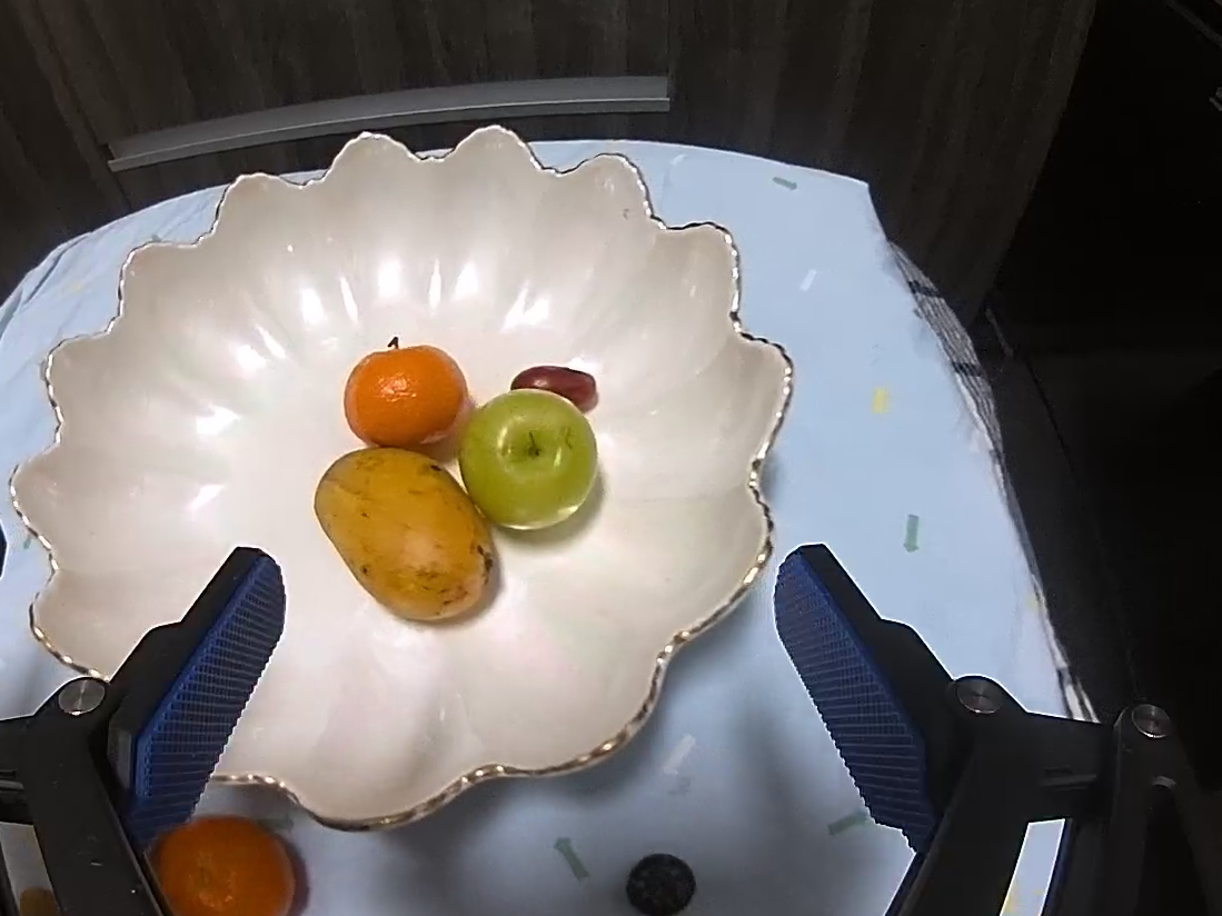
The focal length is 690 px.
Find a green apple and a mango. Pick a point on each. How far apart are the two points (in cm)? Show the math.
Green apple: pixel (527, 459), depth ≈ 22.2 cm
Mango: pixel (408, 531), depth ≈ 21.2 cm
Difference across the image ≈ 4.4 cm
Depth difference = 22.2 - 21.2 = 1.0 cm
Distance = sqrt(difference across the image^2 + depth difference^2) = sqrt(4.4^2 + 1.0^2) = 4.5 cm
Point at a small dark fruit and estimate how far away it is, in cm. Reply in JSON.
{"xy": [661, 884], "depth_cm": 15.9}
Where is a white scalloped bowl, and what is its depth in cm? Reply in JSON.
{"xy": [75, 365], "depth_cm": 24.6}
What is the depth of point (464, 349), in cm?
30.8
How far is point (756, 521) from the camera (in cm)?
17.8
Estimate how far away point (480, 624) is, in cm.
22.6
